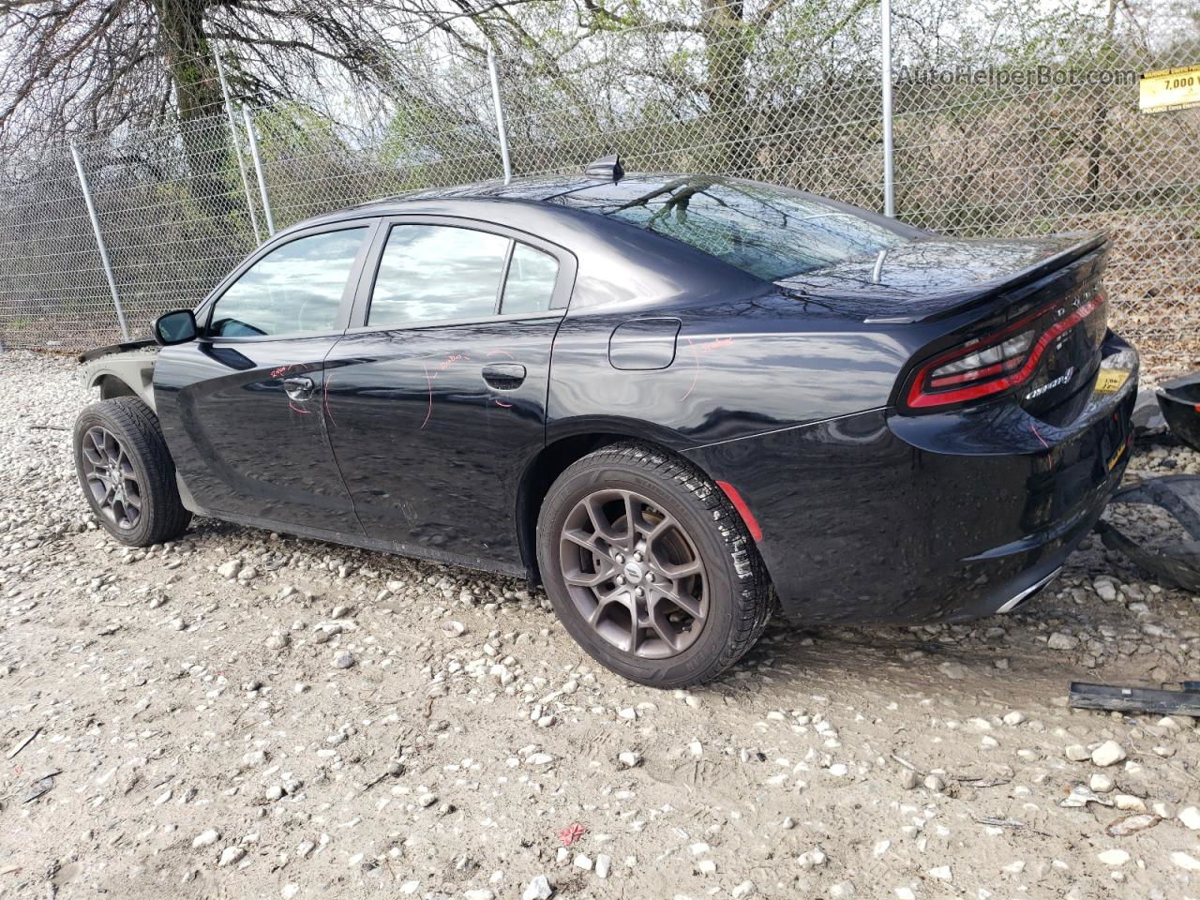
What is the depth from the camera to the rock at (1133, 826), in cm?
207.0
